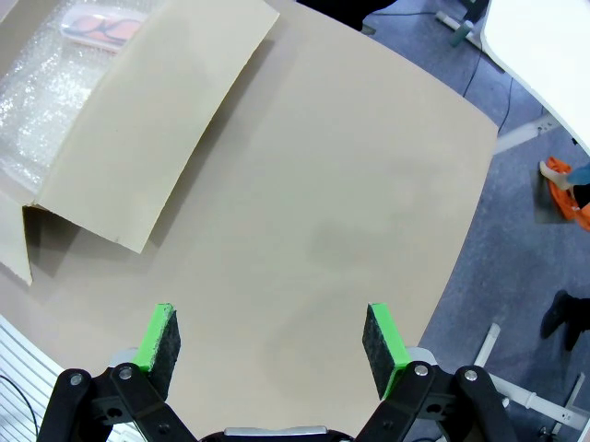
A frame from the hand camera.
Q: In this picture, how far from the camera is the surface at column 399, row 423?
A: Around 0.071 m.
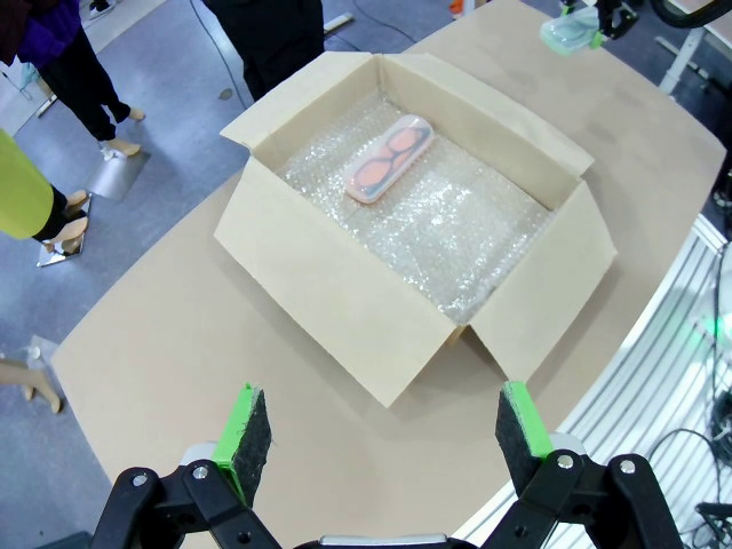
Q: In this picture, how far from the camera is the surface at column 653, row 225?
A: Around 0.541 m.
